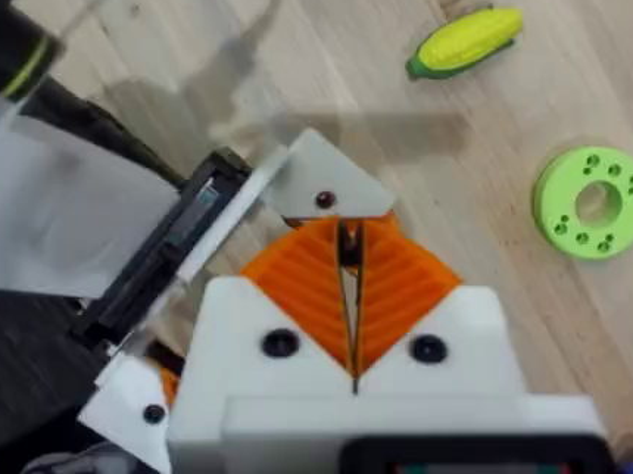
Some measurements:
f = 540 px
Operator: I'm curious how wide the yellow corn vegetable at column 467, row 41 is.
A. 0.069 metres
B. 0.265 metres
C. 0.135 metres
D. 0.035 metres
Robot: D. 0.035 metres
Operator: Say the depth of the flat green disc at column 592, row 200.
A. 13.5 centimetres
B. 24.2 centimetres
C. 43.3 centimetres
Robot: C. 43.3 centimetres
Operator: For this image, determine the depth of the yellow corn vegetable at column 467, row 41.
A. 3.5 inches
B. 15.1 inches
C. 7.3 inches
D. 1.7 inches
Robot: B. 15.1 inches
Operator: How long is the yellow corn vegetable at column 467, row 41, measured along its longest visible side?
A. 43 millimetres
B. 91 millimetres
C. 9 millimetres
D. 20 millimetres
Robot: B. 91 millimetres
